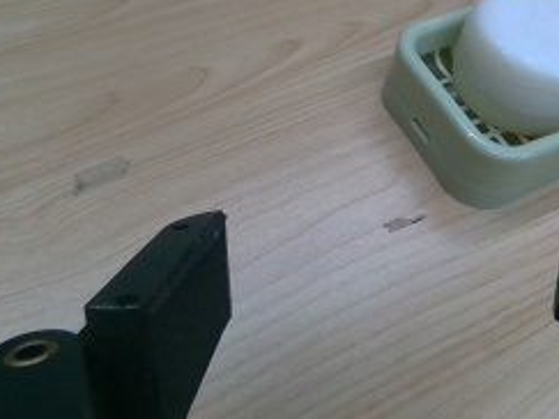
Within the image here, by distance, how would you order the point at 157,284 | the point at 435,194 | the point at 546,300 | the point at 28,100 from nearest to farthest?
the point at 157,284
the point at 546,300
the point at 435,194
the point at 28,100

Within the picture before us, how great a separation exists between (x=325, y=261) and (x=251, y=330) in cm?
3.9

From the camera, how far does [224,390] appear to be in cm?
17.1

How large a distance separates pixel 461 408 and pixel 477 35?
0.143m

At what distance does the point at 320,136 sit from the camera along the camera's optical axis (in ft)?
0.741

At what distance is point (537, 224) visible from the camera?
0.203 meters

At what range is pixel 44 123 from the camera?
22.7cm

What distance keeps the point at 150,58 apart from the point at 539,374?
218 mm

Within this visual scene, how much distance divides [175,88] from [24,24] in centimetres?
8.4

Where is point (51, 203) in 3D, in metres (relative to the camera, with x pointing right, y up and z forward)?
(-0.087, 0.002, 0.207)

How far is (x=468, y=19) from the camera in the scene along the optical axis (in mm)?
201

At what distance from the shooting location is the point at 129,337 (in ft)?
0.223

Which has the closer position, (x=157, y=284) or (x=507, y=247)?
(x=157, y=284)

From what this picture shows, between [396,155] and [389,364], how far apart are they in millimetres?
94

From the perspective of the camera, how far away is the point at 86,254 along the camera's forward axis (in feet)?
0.643

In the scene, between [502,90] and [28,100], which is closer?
[502,90]

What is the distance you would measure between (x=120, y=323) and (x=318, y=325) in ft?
0.401

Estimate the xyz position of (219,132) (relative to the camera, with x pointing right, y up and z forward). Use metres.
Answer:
(-0.025, 0.034, 0.226)

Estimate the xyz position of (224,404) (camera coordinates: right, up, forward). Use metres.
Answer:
(-0.018, -0.065, 0.168)

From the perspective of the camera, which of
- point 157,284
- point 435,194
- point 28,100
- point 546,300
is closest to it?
point 157,284

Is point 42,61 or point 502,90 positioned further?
point 42,61

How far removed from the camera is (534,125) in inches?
7.57

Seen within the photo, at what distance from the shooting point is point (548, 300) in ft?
0.610
